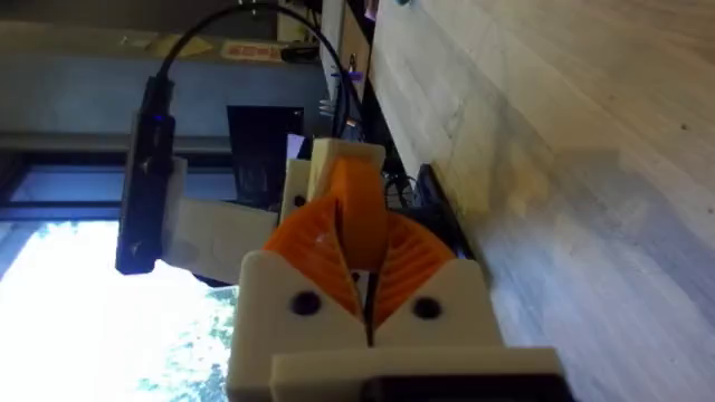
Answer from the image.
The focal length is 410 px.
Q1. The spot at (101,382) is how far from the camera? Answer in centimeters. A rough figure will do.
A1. approx. 286 centimeters

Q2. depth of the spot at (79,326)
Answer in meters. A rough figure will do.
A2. approx. 2.96 meters

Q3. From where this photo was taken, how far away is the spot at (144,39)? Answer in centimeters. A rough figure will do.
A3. approx. 325 centimeters

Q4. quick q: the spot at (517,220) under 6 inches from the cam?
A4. no

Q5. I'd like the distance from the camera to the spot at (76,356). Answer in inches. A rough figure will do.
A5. approx. 114 inches

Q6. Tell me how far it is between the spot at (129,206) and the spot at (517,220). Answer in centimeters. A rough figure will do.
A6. approx. 30 centimeters

